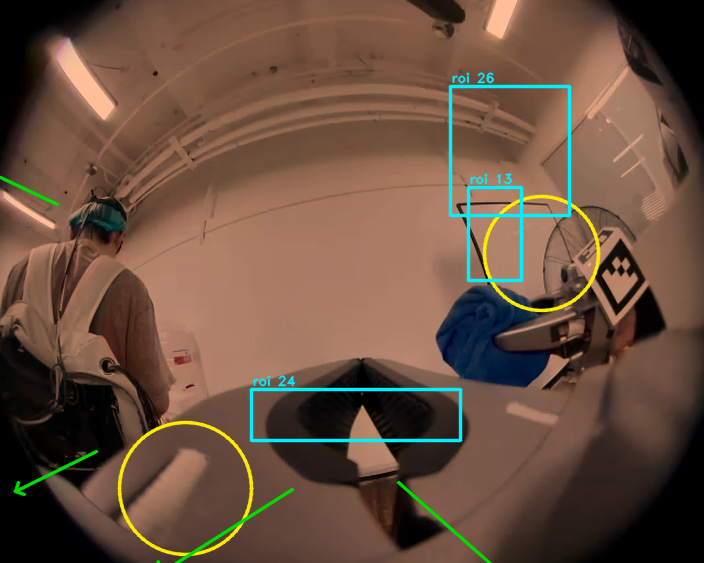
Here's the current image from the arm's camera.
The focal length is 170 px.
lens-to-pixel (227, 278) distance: 105 centimetres.
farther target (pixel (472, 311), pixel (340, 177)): Pixel (340, 177).
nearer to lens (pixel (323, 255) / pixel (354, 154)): Pixel (323, 255).
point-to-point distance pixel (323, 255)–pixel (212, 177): 165 centimetres.
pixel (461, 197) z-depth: 125 centimetres.
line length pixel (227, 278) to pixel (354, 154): 155 centimetres.
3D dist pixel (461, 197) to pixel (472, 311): 155 centimetres.
